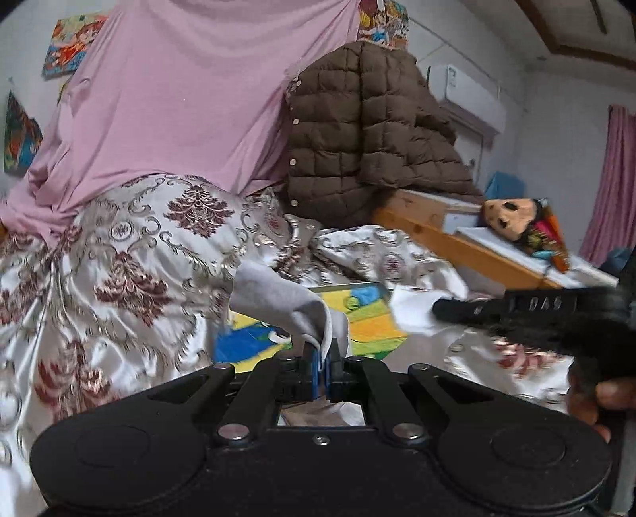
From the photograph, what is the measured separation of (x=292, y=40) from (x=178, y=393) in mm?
1317

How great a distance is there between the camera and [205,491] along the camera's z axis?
40 millimetres

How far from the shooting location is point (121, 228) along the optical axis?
1.886ft

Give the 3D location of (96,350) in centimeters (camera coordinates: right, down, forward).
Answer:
(-37.6, 12.7, 38.2)

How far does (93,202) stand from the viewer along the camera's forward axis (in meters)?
0.625

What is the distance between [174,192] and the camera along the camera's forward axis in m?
0.705

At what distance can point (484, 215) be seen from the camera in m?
0.799

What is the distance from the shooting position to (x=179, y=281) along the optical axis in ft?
1.907

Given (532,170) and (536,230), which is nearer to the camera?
(536,230)

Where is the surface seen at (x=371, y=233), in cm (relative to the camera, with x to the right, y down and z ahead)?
(13.7, -11.2, 79.9)

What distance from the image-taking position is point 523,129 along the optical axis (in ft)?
7.394

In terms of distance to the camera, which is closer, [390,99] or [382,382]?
[382,382]

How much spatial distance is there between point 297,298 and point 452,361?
1.533 ft

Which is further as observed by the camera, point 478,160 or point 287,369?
point 478,160

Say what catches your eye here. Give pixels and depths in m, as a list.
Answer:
- grey sock [278,302]: 0.147 m
- pink sheet [191,100]: 0.845 m
- quilt [131,254]: 0.536 m

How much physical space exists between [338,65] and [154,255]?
0.787 metres

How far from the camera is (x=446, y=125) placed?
36.58 inches

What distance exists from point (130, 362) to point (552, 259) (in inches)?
36.07
